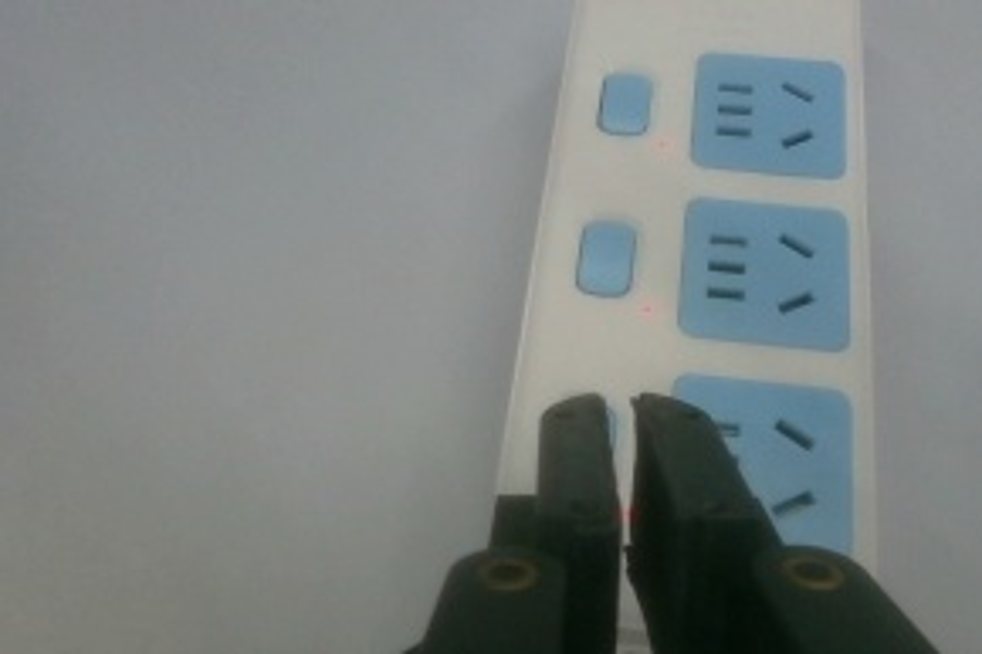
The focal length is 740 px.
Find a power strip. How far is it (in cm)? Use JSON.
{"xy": [695, 299], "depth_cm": 15.2}
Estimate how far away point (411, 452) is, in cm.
17.0
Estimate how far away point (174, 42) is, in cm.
21.6
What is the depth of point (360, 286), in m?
0.186
